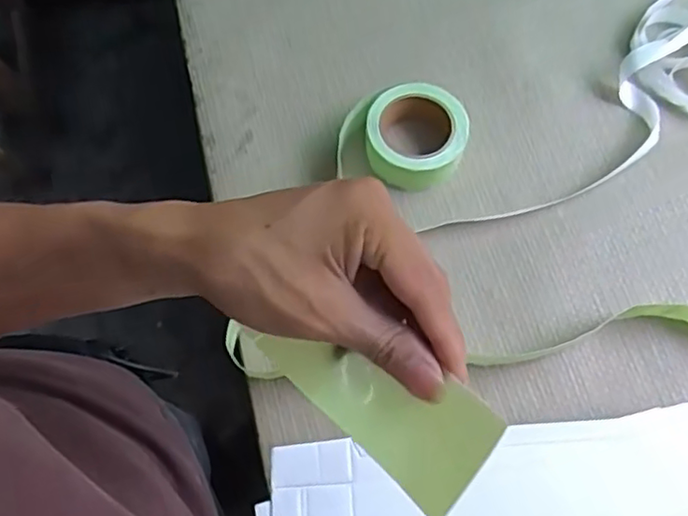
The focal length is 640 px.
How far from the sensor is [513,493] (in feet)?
1.540

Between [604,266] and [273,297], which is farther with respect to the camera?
[604,266]

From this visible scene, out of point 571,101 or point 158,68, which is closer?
point 571,101

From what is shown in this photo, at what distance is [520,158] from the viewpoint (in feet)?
2.448

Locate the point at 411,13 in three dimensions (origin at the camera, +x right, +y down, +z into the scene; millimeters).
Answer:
(90, -325, 848)

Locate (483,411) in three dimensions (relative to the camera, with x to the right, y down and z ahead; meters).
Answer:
(0.054, 0.059, 0.246)

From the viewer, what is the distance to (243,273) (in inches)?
9.74

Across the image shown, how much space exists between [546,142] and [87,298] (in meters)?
0.594

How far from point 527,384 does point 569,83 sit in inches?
14.66

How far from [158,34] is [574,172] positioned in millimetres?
1187

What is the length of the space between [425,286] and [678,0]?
751 millimetres

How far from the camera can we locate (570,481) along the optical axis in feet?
1.542

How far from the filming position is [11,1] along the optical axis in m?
1.409

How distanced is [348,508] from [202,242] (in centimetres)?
29.9

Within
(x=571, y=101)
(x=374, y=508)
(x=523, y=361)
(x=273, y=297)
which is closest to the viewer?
(x=273, y=297)

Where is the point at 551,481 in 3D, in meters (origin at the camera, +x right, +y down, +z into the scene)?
(0.153, 0.166, 0.471)

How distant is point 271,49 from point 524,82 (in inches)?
12.52

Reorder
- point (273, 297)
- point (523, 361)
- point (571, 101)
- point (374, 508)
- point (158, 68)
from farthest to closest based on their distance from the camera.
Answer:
point (158, 68) > point (571, 101) > point (523, 361) > point (374, 508) > point (273, 297)

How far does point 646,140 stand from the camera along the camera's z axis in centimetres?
72.6

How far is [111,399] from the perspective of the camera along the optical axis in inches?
17.24

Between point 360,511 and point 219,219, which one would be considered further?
point 360,511

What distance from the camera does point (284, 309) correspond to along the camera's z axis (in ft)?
0.822

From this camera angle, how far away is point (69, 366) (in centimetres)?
43.8
